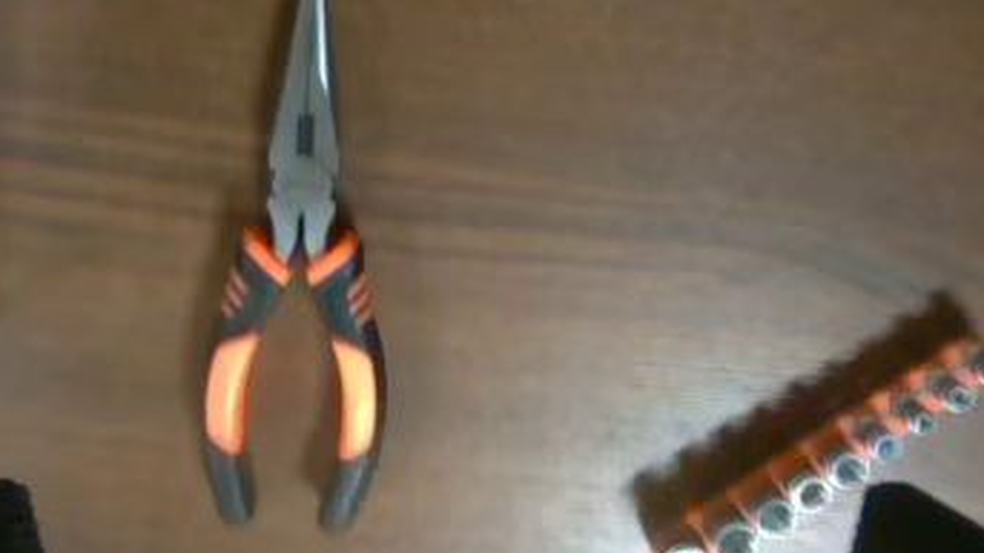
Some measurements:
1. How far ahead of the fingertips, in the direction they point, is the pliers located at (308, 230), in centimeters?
Around 15.7 cm to go.
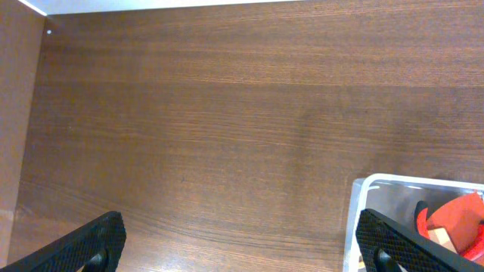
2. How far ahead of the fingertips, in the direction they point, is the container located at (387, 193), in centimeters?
Around 21.5 cm to go.
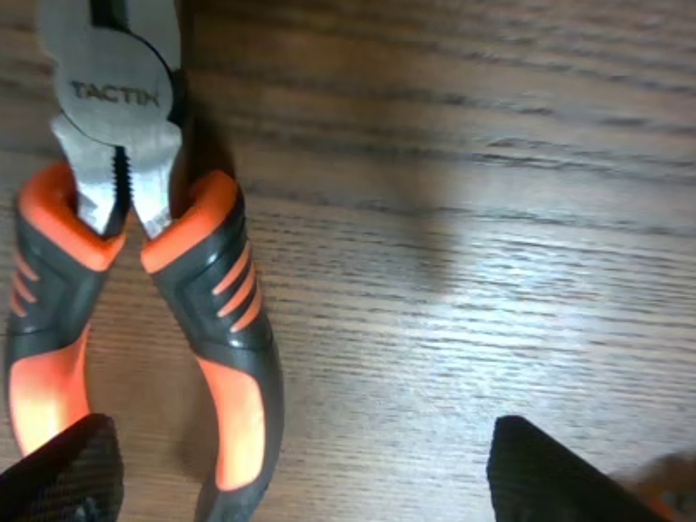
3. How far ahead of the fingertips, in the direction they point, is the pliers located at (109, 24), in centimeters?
Around 0.6 cm to go.
